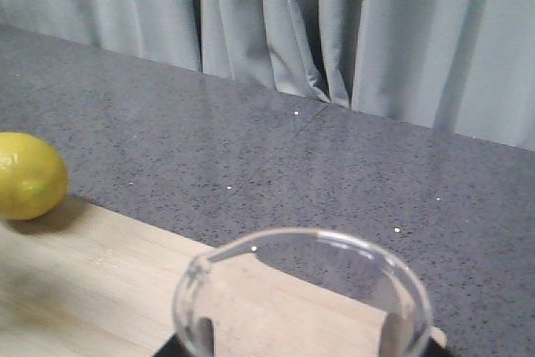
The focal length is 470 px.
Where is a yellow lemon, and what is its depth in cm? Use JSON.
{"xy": [28, 176], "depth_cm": 33.4}
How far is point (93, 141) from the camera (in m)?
0.516
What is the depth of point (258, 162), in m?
0.498
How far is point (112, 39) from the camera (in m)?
0.731
